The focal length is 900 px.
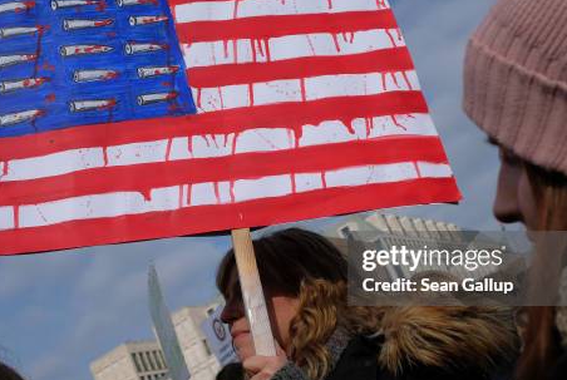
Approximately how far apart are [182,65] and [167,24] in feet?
0.60

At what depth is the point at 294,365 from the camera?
2.40 meters

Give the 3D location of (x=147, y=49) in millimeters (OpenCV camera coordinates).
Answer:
(-458, -473, 3033)

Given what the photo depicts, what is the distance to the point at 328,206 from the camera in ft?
9.19

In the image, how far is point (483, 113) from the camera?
1.39m

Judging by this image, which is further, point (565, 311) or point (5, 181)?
point (5, 181)

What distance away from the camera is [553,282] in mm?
1158

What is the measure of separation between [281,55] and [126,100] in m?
0.58

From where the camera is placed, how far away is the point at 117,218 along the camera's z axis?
271 cm

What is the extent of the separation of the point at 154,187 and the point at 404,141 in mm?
836

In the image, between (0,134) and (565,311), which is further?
(0,134)

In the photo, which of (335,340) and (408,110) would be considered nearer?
(335,340)

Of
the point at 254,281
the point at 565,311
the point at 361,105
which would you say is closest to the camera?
the point at 565,311

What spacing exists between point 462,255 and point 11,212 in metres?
1.40

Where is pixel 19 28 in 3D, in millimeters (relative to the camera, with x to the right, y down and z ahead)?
(-851, -522, 2901)

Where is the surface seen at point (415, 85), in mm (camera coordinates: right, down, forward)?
(462, -363, 3150)

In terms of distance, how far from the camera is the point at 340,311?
268 cm

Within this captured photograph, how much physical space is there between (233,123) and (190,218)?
39 centimetres

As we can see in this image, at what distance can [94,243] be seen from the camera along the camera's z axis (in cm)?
270

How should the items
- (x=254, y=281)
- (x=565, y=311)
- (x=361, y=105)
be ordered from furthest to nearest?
(x=361, y=105), (x=254, y=281), (x=565, y=311)

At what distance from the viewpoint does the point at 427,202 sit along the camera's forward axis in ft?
9.53

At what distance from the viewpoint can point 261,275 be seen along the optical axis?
283 centimetres

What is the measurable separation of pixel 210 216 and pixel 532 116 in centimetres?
152
